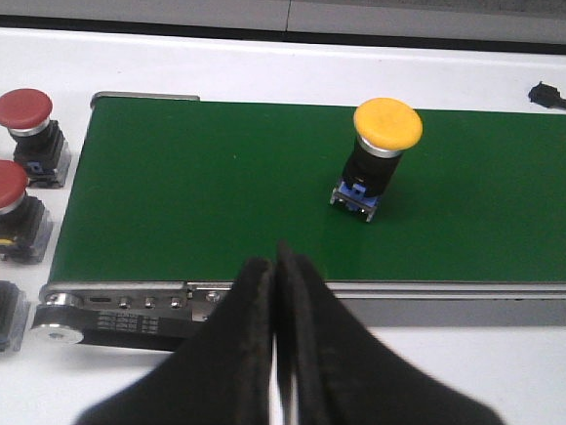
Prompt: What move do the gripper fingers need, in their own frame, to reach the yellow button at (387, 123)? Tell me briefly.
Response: It needs 6.6 cm right, 0.8 cm up and 16.2 cm forward.

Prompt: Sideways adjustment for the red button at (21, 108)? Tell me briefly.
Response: From here, 17.3 cm left.

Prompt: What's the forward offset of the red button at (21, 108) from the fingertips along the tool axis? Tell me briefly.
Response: 24.2 cm ahead.

